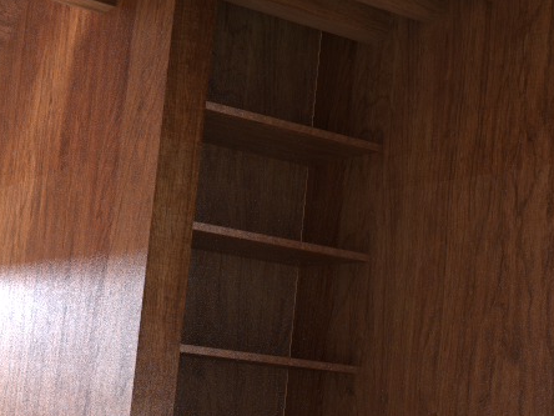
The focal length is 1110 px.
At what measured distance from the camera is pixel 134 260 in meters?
3.37

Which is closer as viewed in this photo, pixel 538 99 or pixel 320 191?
pixel 538 99

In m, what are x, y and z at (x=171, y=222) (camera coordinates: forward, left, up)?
(3.35, 0.32, -0.05)

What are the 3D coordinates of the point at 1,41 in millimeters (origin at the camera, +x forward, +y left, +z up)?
(4743, 1185, 716)

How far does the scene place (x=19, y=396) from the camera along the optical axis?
397cm

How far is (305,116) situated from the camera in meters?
4.19

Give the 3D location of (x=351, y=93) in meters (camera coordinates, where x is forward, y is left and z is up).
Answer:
(4.04, -0.26, 0.41)

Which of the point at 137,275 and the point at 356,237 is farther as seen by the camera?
the point at 356,237

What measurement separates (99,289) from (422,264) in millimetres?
1035

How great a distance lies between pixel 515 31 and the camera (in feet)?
11.2

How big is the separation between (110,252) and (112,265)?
0.17ft

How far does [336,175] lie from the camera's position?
13.2ft

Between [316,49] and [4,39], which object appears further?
[4,39]

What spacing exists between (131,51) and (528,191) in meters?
1.33

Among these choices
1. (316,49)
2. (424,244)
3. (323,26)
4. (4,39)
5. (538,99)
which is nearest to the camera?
(538,99)

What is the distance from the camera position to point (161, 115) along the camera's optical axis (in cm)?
338

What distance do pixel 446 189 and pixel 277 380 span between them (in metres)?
0.99

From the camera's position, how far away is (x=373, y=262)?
3.76 meters

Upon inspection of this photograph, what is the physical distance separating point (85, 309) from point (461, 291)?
1.21 m

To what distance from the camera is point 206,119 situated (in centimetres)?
359

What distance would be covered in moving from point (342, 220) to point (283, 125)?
495mm

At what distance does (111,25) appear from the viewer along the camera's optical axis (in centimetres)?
381

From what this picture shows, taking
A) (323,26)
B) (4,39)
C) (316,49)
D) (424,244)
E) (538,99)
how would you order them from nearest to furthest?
(538,99) < (424,244) < (323,26) < (316,49) < (4,39)
